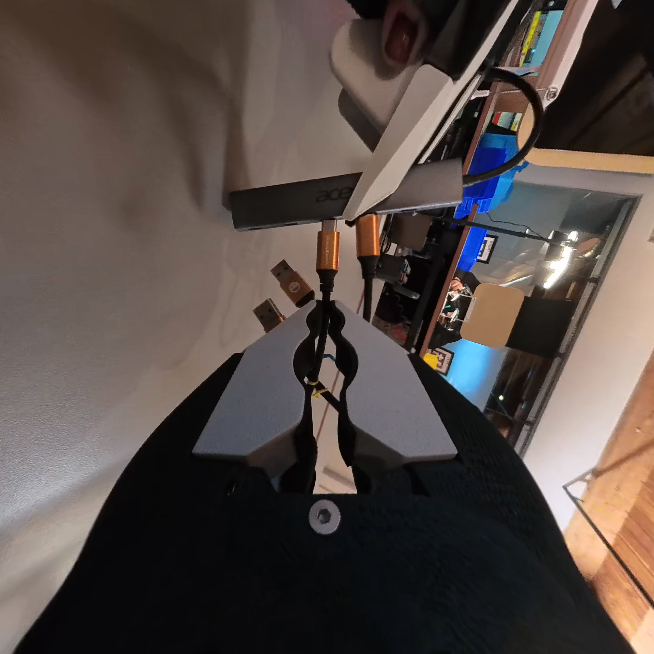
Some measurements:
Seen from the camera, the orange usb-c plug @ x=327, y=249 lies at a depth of 144mm.
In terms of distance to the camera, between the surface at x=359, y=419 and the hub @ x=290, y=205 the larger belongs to the hub @ x=290, y=205.
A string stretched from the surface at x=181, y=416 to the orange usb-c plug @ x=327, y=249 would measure 104mm.
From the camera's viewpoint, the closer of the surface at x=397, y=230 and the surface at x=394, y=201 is the surface at x=394, y=201.
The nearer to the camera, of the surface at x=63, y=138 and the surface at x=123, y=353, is the surface at x=63, y=138.
